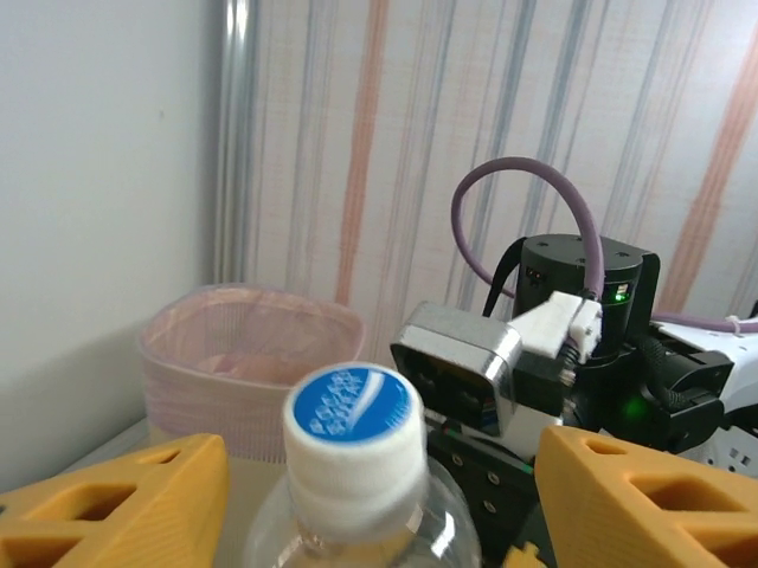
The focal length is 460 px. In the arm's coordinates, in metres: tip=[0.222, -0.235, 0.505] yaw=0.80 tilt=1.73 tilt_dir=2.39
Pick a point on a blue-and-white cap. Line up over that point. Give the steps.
Blue-and-white cap: at (352, 414)
Going straight down, the gripper lands at: (378, 449)
Gap right in the image ≈ -0.006 m
Gap up in the image ≈ -0.006 m, ignoring height (the point only appears above the landing spot because of the viewpoint)
Image right, in the arm's axes = (cos(yaw), sin(yaw)) = (cos(0.80), sin(0.80)) = (0.697, 0.717)
Image up, in the arm's axes = (-sin(yaw), cos(yaw)) = (-0.717, 0.697)
Move = gap right × image right + gap up × image up = -0.006 × (0.697, 0.717) + (-0.006) × (-0.717, 0.697) = (0.000, -0.008) m
Target = tip + move = (0.222, -0.235) + (0.000, -0.008) = (0.222, -0.243) m
Distance to move = √(0.000² + (-0.008)²) = 0.008 m
Lined up already (within 0.02 m)? 0.008 < 0.02, so yes
